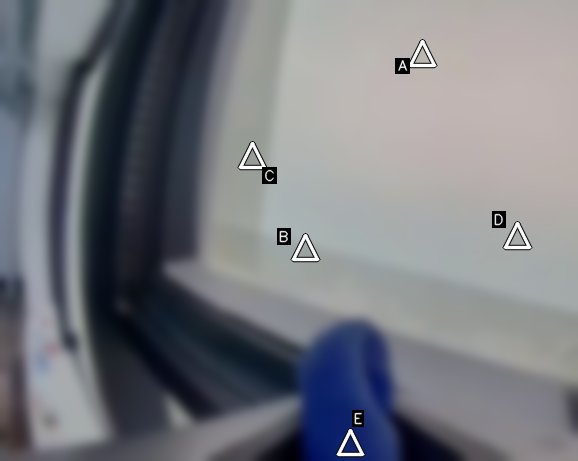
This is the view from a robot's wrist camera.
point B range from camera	0.203 metres.
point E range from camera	0.044 metres.
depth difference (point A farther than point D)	0.039 metres.
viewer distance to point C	0.249 metres.
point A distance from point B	0.155 metres.
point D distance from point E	0.126 metres.
